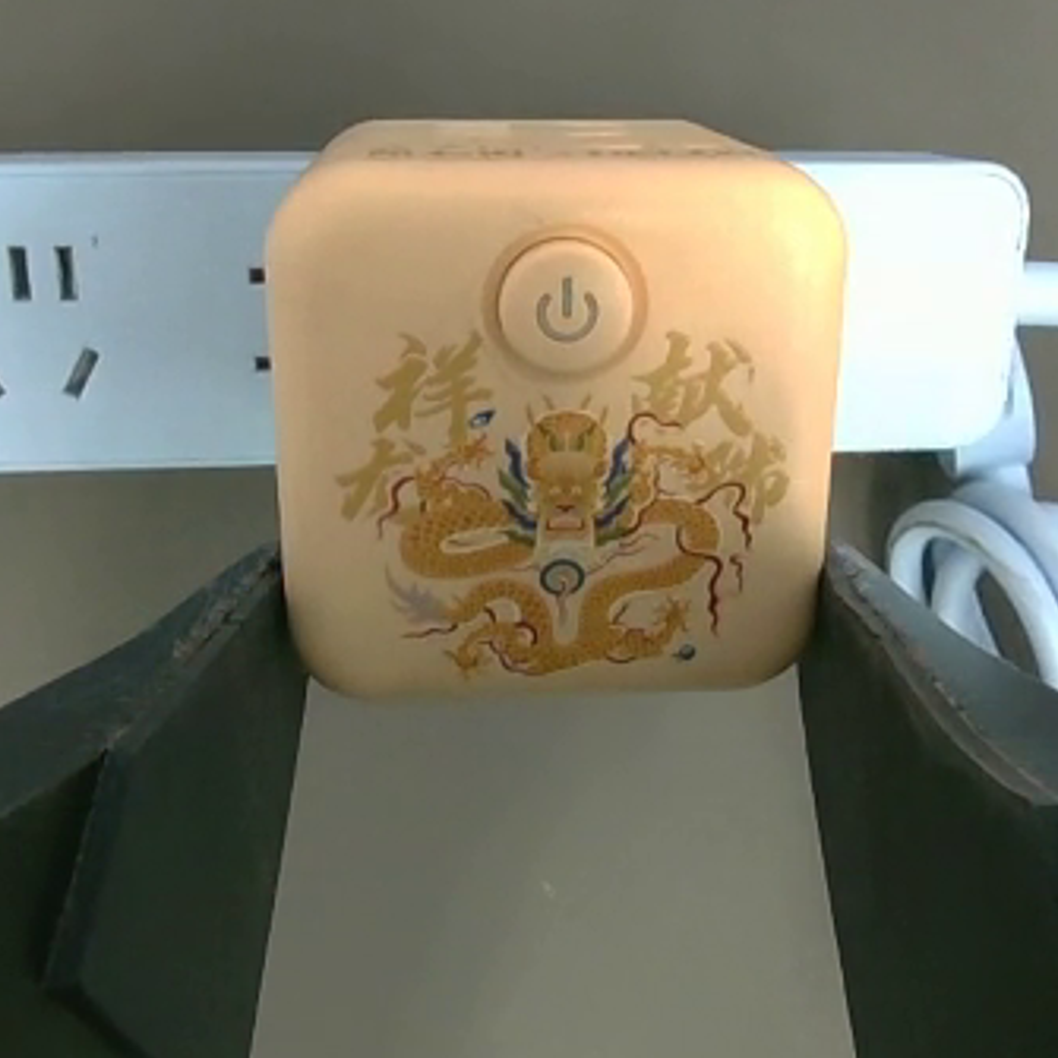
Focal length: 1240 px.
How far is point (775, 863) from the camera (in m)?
0.25
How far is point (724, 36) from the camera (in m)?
0.27
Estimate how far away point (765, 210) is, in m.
0.12
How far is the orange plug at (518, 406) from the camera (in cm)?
12.4
